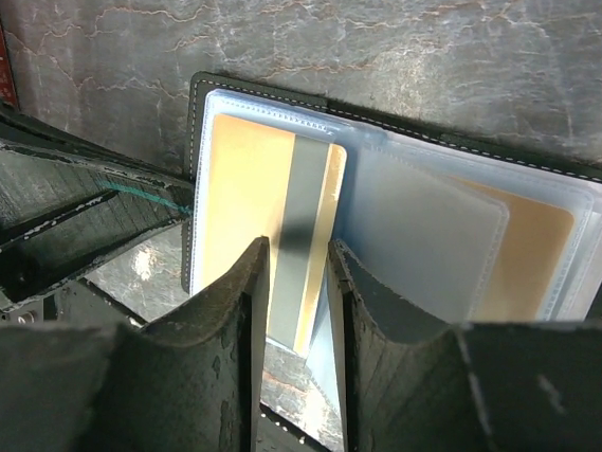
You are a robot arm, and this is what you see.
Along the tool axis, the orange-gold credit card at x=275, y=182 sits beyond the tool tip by 17 millimetres.
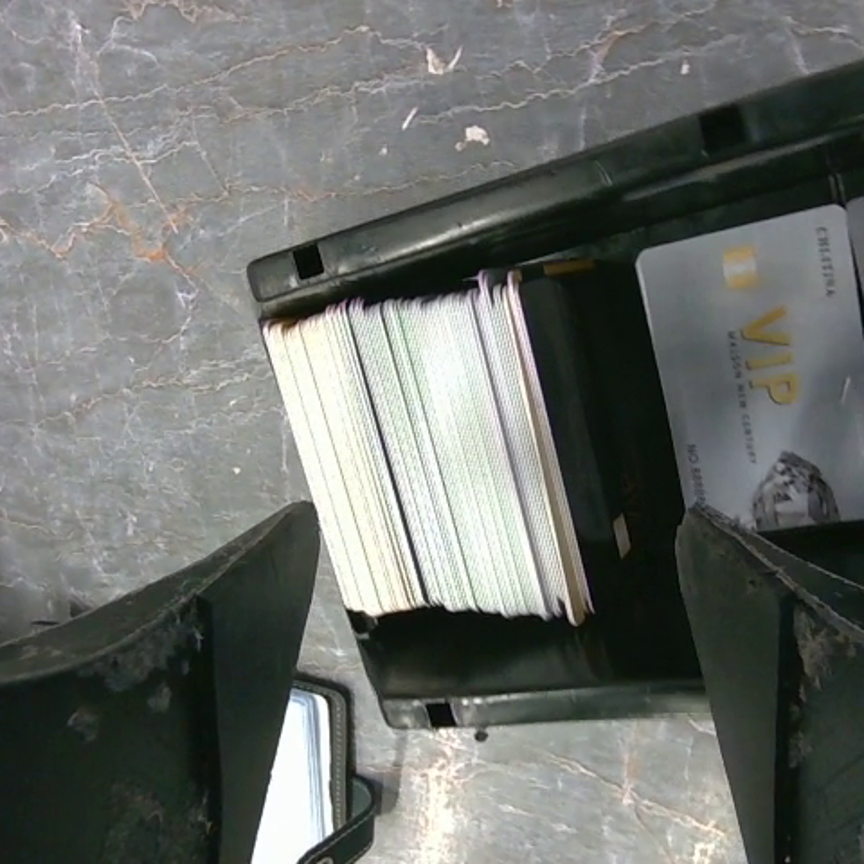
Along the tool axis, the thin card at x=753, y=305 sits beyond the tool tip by 69 millimetres.
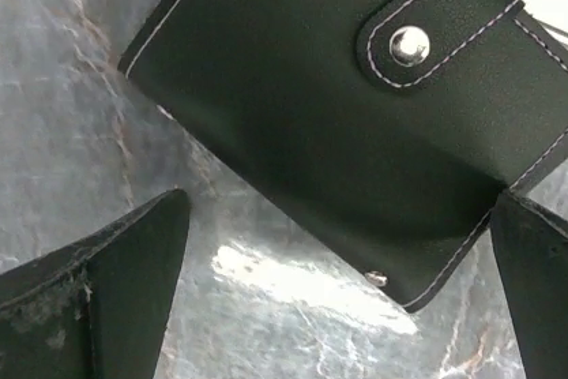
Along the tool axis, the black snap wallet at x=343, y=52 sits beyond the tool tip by 16 millimetres.
